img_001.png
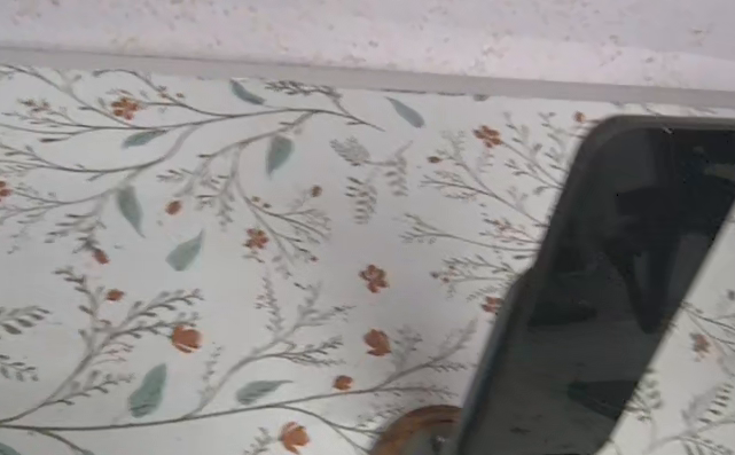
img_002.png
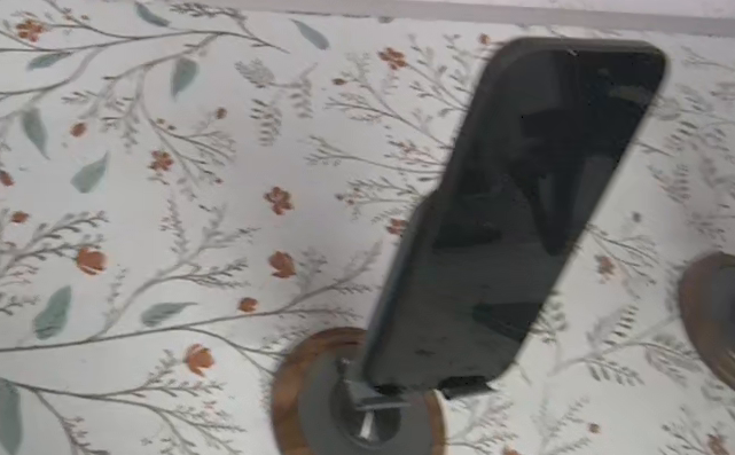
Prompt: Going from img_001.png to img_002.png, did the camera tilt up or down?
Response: Down

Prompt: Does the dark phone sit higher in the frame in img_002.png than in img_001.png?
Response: Yes

